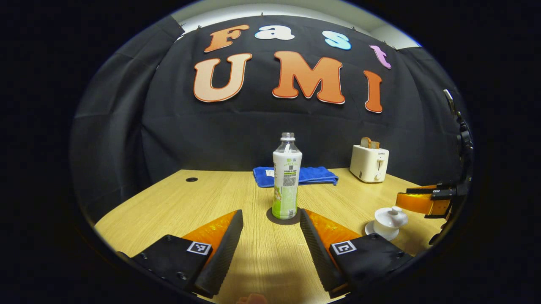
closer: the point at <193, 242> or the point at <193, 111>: the point at <193, 242>
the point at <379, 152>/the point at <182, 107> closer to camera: the point at <379, 152>
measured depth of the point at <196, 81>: 49.3 cm
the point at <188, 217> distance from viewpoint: 23.6 cm
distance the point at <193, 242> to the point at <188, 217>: 23.6 cm
